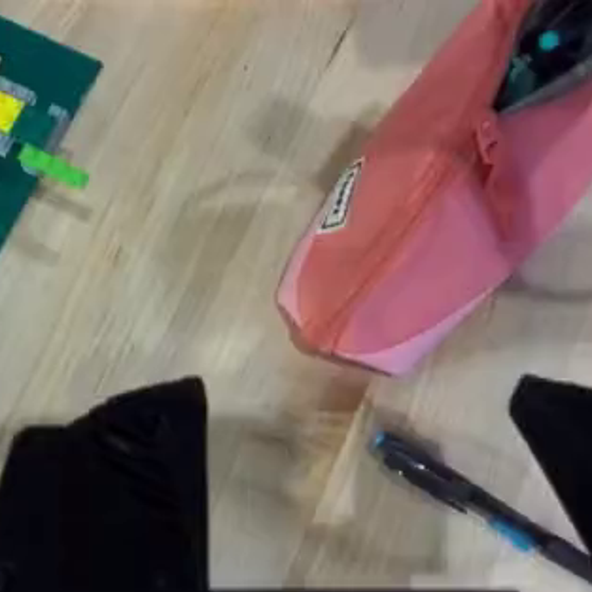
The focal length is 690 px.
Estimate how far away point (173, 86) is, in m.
0.379
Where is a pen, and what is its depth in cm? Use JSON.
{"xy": [430, 475], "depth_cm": 33.6}
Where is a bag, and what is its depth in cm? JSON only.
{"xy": [464, 186], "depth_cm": 28.7}
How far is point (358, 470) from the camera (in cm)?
34.5
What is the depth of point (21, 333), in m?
0.349
